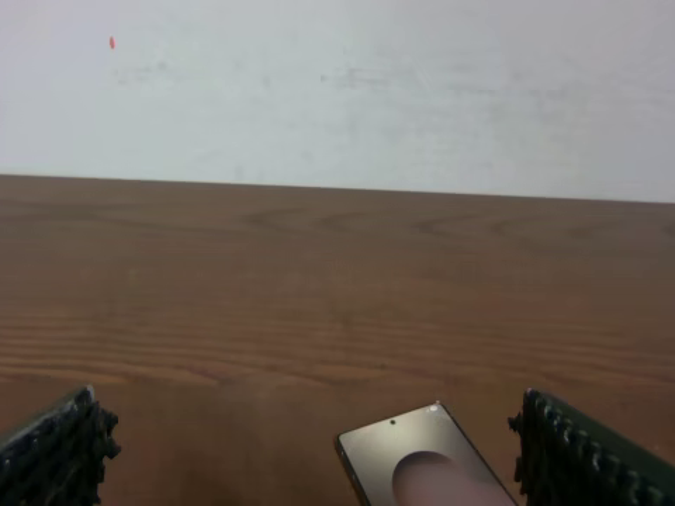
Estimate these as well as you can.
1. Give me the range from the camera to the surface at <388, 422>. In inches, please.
11.3 in
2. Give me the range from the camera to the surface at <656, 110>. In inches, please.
24.2 in
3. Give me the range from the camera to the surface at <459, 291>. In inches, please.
17.2 in
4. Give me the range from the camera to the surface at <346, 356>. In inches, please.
13.7 in
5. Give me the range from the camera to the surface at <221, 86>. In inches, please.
21.6 in
